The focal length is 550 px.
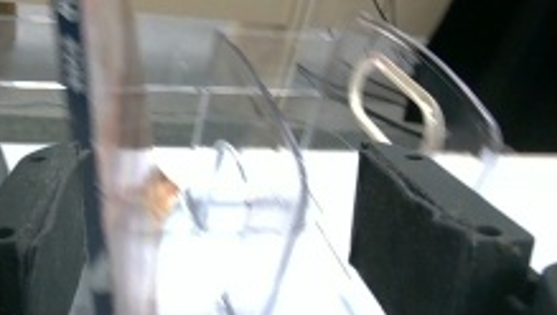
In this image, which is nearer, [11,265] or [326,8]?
[11,265]

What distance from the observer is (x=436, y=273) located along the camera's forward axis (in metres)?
0.084

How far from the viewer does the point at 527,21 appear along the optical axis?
1453 mm

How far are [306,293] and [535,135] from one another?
1.397m

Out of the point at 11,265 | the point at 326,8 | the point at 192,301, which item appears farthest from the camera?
the point at 326,8

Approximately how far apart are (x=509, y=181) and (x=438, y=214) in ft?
1.539

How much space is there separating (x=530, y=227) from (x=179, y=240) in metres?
0.282

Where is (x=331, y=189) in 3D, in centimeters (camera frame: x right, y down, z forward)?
(3.8, 2.4, 43.9)

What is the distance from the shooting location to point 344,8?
1.720m

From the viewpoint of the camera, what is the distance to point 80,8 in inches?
4.17

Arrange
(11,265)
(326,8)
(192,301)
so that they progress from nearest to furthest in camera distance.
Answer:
(11,265) → (192,301) → (326,8)

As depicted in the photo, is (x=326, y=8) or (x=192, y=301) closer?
(x=192, y=301)

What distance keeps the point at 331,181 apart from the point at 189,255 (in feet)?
0.502

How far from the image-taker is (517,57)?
1.480 metres

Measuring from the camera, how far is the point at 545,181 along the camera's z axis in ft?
1.760

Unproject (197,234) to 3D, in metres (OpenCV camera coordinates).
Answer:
(-0.053, 0.049, 0.350)

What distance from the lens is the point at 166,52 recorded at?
0.312 m

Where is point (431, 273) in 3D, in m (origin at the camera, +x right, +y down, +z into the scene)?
(0.021, 0.017, 0.085)

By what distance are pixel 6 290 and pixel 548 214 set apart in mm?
491

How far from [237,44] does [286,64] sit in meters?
0.032

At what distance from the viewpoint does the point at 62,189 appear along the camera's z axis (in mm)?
81

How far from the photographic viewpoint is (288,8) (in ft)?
5.539
